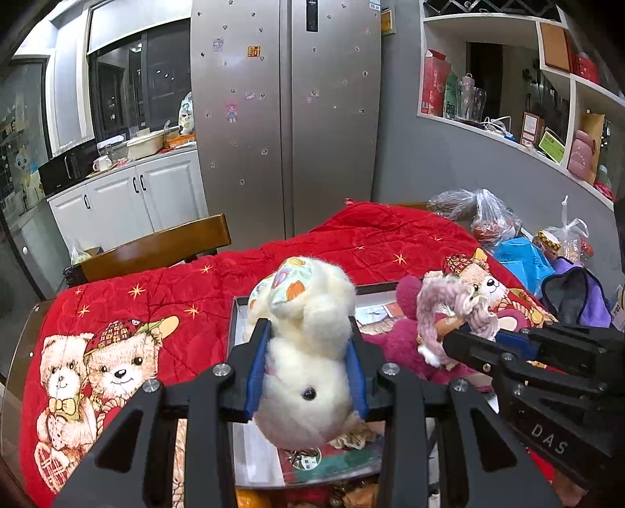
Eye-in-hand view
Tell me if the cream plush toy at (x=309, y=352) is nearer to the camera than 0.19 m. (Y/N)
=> Y.
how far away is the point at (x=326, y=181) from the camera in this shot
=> The camera is 119.7 cm from the point at (x=326, y=181).
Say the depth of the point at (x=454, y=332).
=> It's 11.7 cm away.
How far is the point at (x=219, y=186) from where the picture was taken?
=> That's 105.6 cm.
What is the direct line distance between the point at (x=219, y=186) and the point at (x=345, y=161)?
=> The distance is about 64.2 cm.
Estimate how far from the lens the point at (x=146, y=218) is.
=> I'd estimate 136.0 cm.
